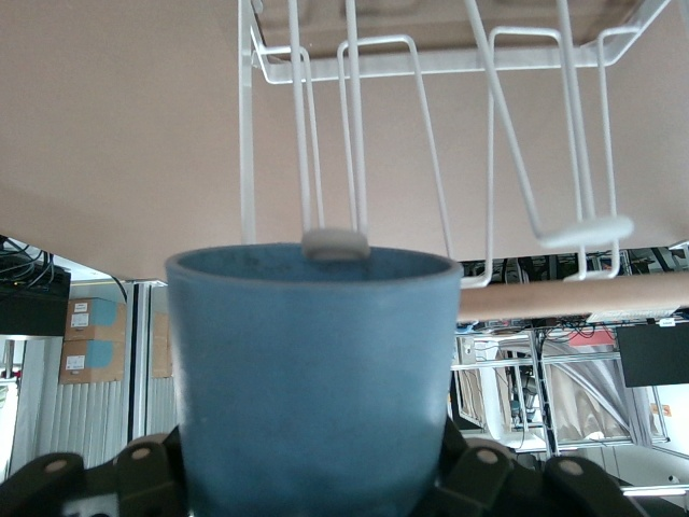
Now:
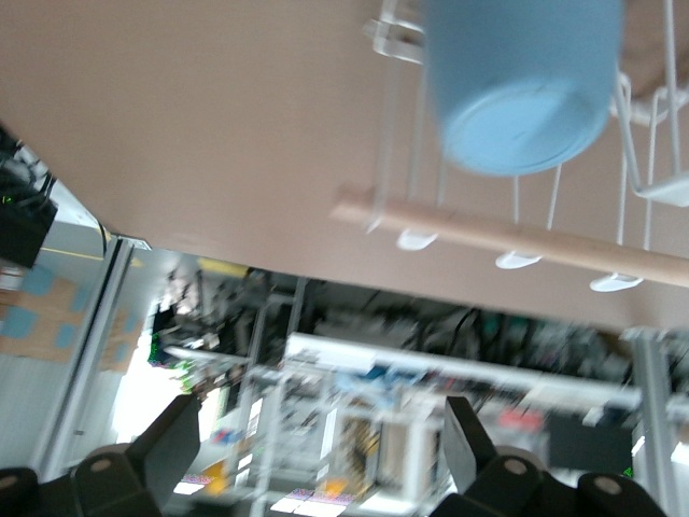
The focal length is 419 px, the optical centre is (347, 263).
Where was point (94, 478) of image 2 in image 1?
on the gripper
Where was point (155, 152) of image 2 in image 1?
[121, 213]
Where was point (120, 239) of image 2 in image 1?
[135, 284]
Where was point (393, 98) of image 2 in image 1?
[315, 113]
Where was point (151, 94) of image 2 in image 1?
[85, 171]
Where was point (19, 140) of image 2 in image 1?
[1, 234]
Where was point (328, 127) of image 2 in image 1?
[266, 154]
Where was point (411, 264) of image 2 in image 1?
[417, 241]
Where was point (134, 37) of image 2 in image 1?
[36, 131]
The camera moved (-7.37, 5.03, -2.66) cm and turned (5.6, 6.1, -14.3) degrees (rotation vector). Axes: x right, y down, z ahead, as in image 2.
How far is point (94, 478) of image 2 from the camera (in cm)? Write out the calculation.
In image 1: it moves with the camera, so can't triangulate
Depth ≈ 9.9 cm
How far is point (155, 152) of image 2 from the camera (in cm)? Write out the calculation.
In image 1: (121, 213)
Lens distortion: small
With the camera's turn undone = (121, 213) rotated by (-5.6, -6.1, 14.3) degrees = (80, 189)
Parallax in x = 80 - 155 = -75 px
Pixels from centre = 80 - 347 = -267 px
Depth = (focal length * move right - pixels from centre * move ahead) / parallax = (419 * (-7.37) - (-267) * (-2.66)) / (-75) = (-3088.03 - 710.22) / (-75) = -3798.25 / (-75) = 50.6 cm
